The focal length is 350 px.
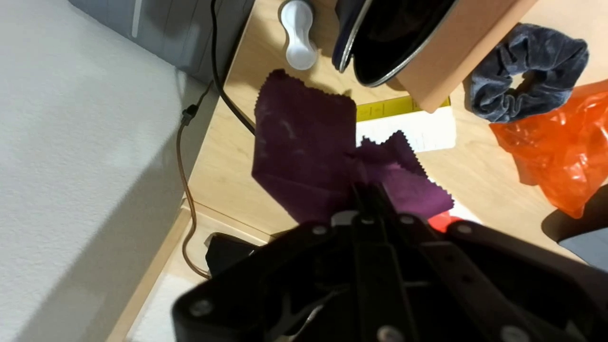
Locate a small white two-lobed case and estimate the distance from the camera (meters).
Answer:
(300, 35), 0.327 meters

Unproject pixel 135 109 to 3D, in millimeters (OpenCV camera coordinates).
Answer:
(-463, -170, 943)

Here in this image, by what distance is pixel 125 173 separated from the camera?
0.823 m

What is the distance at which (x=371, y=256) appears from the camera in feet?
0.323

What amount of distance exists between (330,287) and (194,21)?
3.246 ft

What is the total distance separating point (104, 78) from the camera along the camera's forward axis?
3.119ft

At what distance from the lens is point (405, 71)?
300mm

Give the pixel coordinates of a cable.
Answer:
(232, 106)

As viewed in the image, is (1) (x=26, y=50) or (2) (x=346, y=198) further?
(1) (x=26, y=50)

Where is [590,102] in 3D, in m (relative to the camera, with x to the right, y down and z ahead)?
(0.250, -0.061, 0.308)

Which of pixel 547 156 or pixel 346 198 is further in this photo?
pixel 547 156

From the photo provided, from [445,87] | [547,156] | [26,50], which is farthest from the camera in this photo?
[26,50]

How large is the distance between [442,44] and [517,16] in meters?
0.050

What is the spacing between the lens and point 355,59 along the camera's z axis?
28.0cm

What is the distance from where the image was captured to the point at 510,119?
34.1cm

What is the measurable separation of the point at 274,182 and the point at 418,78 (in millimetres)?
186

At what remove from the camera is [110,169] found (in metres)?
0.809

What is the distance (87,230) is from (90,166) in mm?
159

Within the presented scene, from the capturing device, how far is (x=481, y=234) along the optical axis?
0.116 metres
